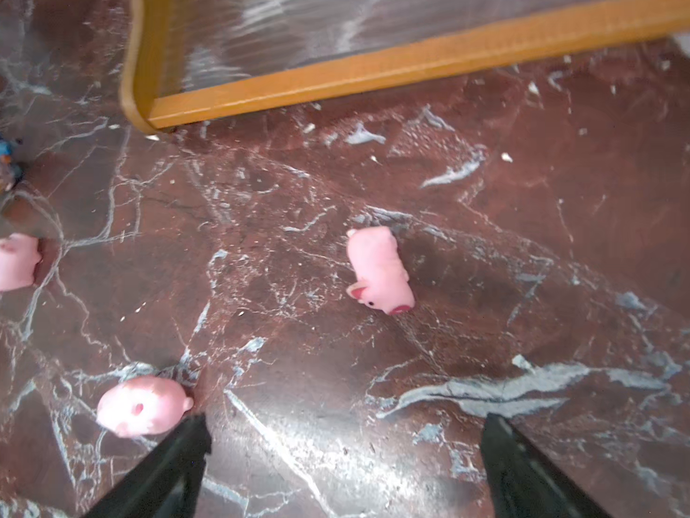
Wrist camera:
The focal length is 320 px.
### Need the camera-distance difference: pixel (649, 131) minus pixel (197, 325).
-60 mm.

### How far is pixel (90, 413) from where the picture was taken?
232 mm.

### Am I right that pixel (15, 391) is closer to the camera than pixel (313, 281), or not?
No.

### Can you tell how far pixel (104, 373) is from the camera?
234 mm.

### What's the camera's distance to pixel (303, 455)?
183 mm.

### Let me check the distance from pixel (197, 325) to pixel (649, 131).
279 mm.

